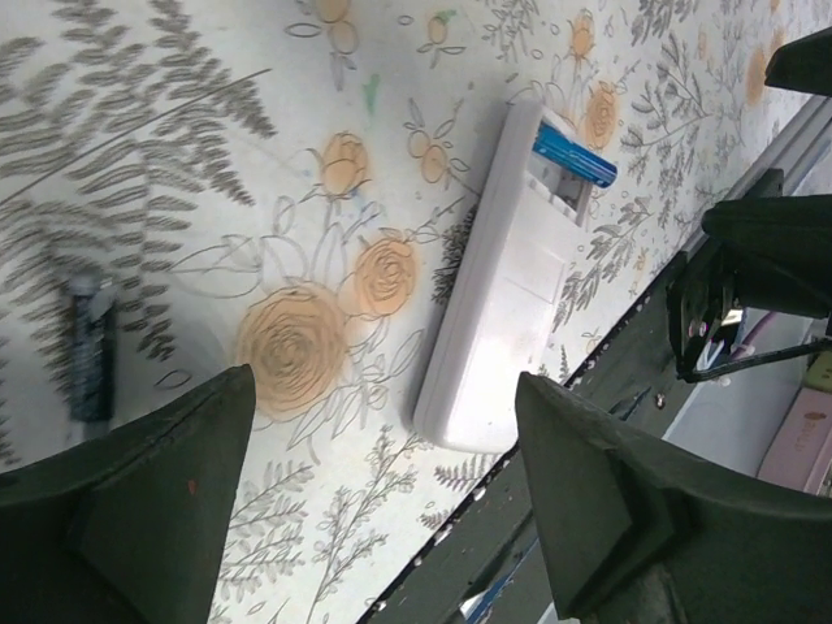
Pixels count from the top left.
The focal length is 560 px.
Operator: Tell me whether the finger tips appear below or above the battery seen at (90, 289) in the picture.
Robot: below
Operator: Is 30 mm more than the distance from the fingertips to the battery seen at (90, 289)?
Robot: nope
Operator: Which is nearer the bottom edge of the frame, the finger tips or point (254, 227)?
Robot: the finger tips
